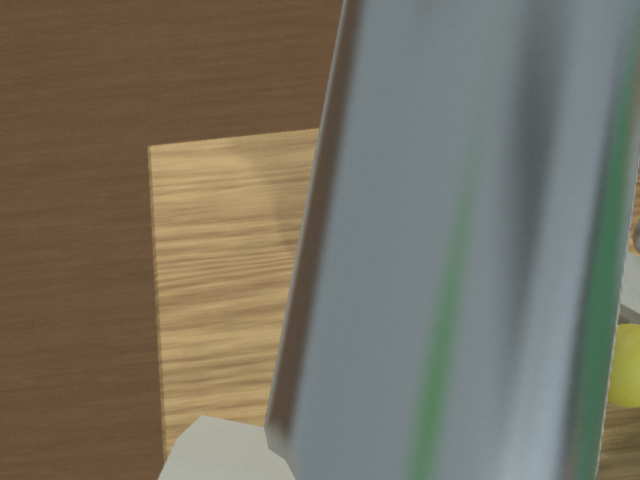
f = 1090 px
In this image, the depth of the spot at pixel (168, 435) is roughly 56 centimetres.
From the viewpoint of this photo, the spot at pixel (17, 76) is 197 centimetres away.
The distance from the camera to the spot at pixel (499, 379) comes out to 17 centimetres.
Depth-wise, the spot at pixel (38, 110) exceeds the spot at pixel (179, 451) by 174 centimetres.
